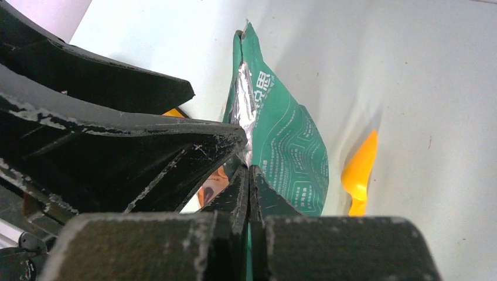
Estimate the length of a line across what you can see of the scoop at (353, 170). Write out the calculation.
True size ≈ 4.0 cm
Edge pixels: (344, 169), (369, 174)
Size in pixels = sqrt((369 - 344)^2 + (174 - 169)^2) = 25 px
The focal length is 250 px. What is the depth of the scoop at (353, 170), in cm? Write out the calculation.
Depth = focal length * true size / size in pixels = 250 * 4.0 / 25 = 40.0 cm
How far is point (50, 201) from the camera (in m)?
0.08
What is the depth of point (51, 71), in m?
0.13
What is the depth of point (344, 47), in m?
0.52
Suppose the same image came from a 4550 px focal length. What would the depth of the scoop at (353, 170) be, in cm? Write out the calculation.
Depth = focal length * true size / size in pixels = 4550 * 4.0 / 25 = 728.0 cm
